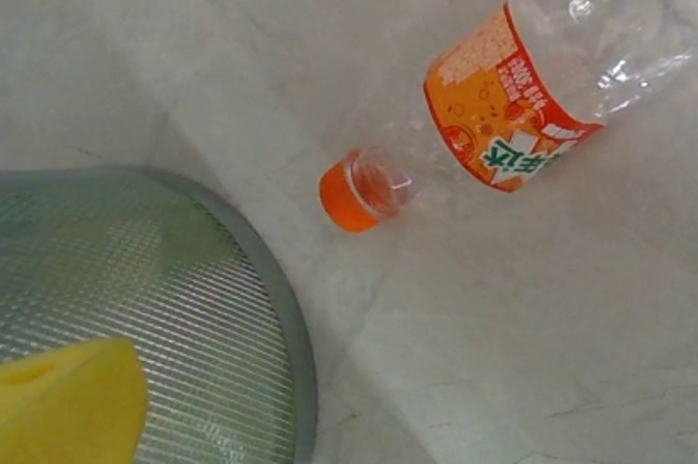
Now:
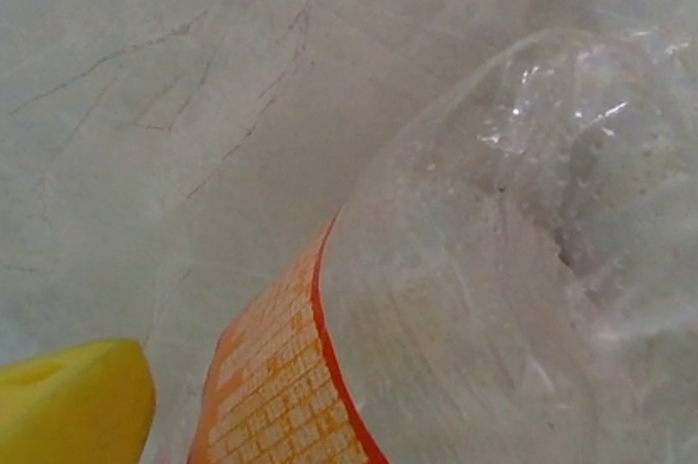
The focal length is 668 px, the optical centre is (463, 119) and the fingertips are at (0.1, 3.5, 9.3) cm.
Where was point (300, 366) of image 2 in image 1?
[494, 28]
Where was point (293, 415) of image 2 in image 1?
[487, 45]
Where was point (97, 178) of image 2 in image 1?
[361, 15]
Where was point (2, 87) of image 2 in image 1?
out of view
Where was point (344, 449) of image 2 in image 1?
[508, 49]
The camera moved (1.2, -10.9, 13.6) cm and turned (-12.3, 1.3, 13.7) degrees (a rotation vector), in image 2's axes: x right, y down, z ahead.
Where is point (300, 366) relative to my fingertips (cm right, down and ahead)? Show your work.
Match in image 1: (494, 28)
Lens distortion: small
Corrected for the turn = (494, 28) rotated by (12.3, -1.3, -13.7) degrees = (439, -127)
Shift in y = -127 − 366 = -493 px
Pixels from centre = -127 − 119 = -246 px
Depth = (focal length × move down − pixels from centre × move ahead) ÷ shift = (668 × (-10.9) − (-246) × 13.6) ÷ (-493) = (-7281.2 − (-3345.6)) ÷ (-493) = -3935.6 ÷ (-493) = 8.0 cm
Right of the camera = (x − centre x) × depth ÷ focal length = (300 − 463) × 8.0 ÷ 668 = -2.0 cm
Down from the camera = (y − centre y) × depth ÷ focal length = (366 − 119) × 8.0 ÷ 668 = 3.0 cm
From the fingertips = (right, down, depth) − fingertips = (-2.0, 3.0, 8.0) − (0.1, 3.5, 9.3) = (-2.1, -0.5, -1.3) cm
Between the fingers? maybe
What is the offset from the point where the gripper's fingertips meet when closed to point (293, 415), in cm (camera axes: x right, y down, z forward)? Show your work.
Match in image 1: (487, 45)
Lens distortion: small
Corrected for the turn = (487, 45) rotated by (12.3, -1.3, -13.7) degrees = (436, -107)
Shift in y = -107 − 415 = -522 px
Pixels from centre = -107 − 119 = -226 px
Depth = (focal length × move down − pixels from centre × move ahead) ÷ shift = (668 × (-10.9) − (-226) × 13.6) ÷ (-522) = (-7281.2 − (-3073.6)) ÷ (-522) = -4207.6 ÷ (-522) = 8.1 cm
Right of the camera = (x − centre x) × depth ÷ focal length = (293 − 463) × 8.1 ÷ 668 = -2.1 cm
Down from the camera = (y − centre y) × depth ÷ focal length = (415 − 119) × 8.1 ÷ 668 = 3.6 cm
From the fingertips = (right, down, depth) − fingertips = (-2.1, 3.6, 8.1) − (0.1, 3.5, 9.3) = (-2.2, 0.1, -1.2) cm
Between the fingers? maybe
